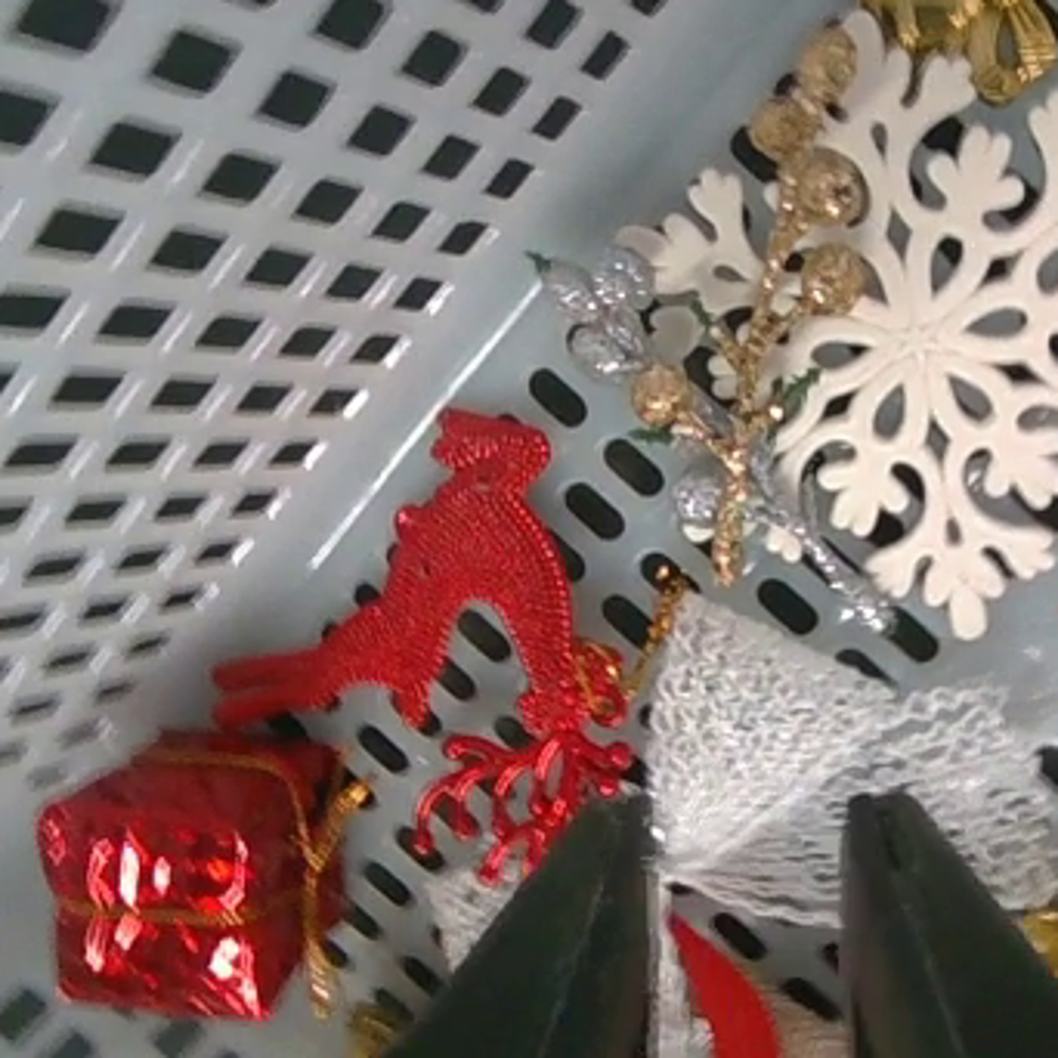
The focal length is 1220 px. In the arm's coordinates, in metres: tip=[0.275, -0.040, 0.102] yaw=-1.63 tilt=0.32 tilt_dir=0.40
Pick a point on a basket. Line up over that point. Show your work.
Basket: pixel (44, 156)
Going straight down, the gripper lands at: (749, 858)
Gap right in the image ~ -0.063 m
Gap up in the image ~ 0.056 m
Image right, in the arm's axes = (cos(yaw), sin(yaw)) = (cos(-1.63), sin(-1.63)) = (-0.059, -0.998)
Image up, in the arm's axes = (-sin(yaw), cos(yaw)) = (0.998, -0.059)
Move = gap right * image right + gap up * image up = -0.063 * (-0.059, -0.998) + 0.056 * (0.998, -0.059) = (0.060, 0.060) m
Goal = tip + move = (0.275, -0.040) + (0.060, 0.060) = (0.335, 0.020) m
Length of the move = sqrt(0.060**2 + 0.060**2) = 0.085 m
Lined up to begin with (within 0.02 m)? 0.085 >= 0.02, so no
